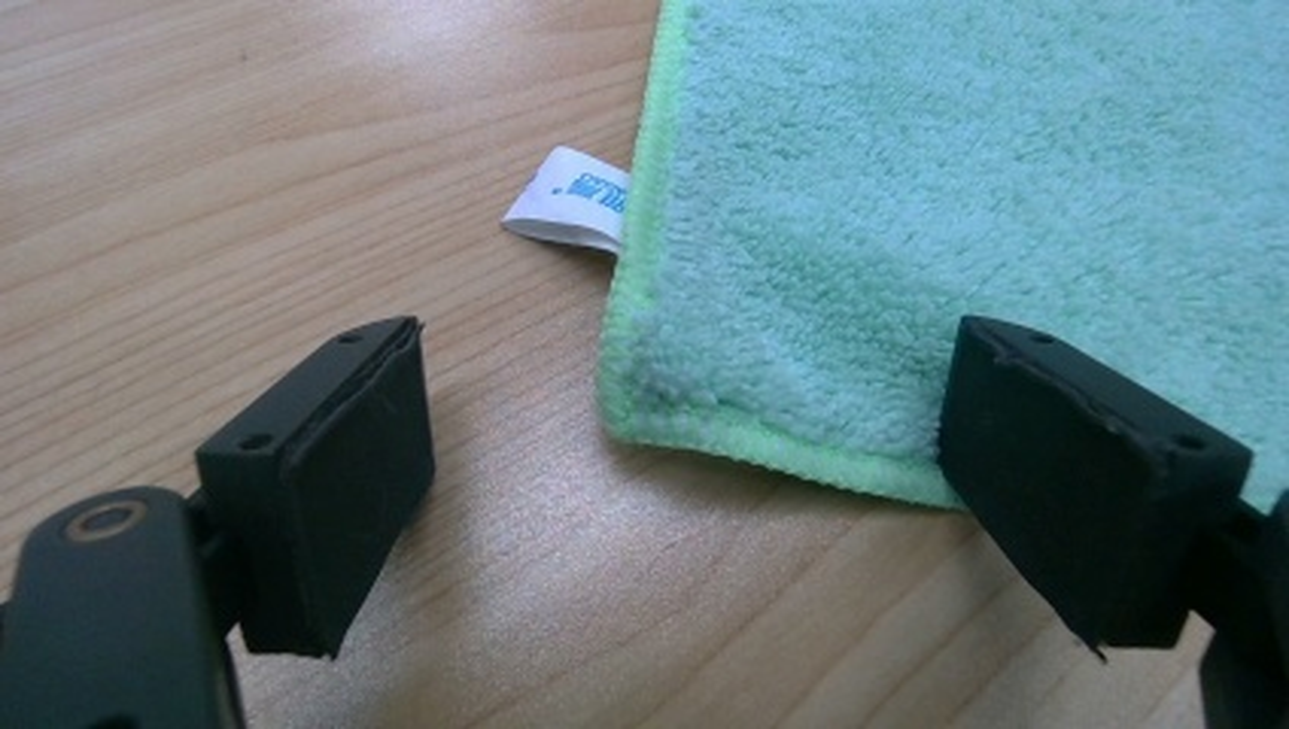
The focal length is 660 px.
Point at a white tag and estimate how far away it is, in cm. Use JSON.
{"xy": [566, 211], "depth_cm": 11.4}
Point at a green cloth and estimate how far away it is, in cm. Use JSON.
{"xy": [919, 162], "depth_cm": 11.6}
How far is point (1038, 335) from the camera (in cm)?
8.4
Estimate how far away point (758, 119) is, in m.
0.12
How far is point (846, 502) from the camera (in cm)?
9.6
